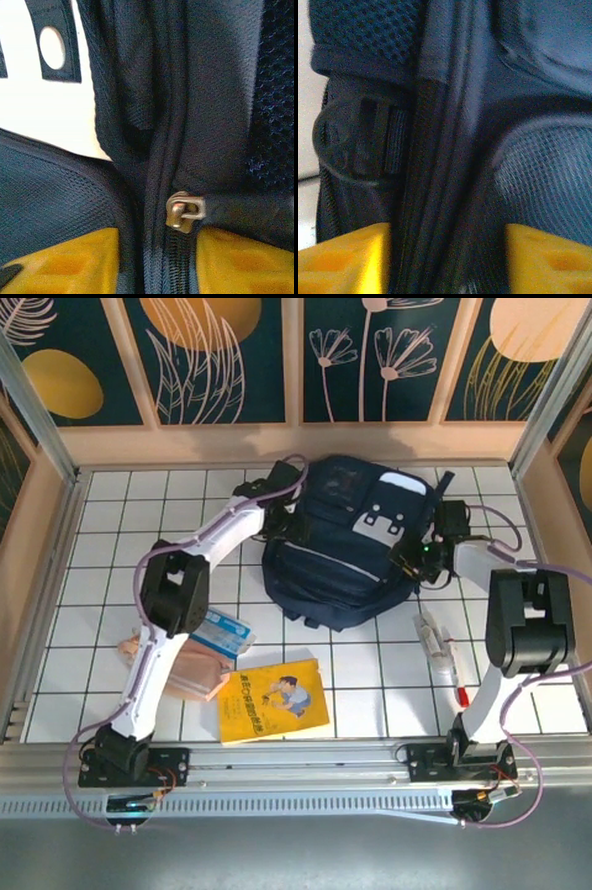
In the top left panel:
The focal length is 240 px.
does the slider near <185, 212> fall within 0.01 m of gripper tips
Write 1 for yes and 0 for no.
0
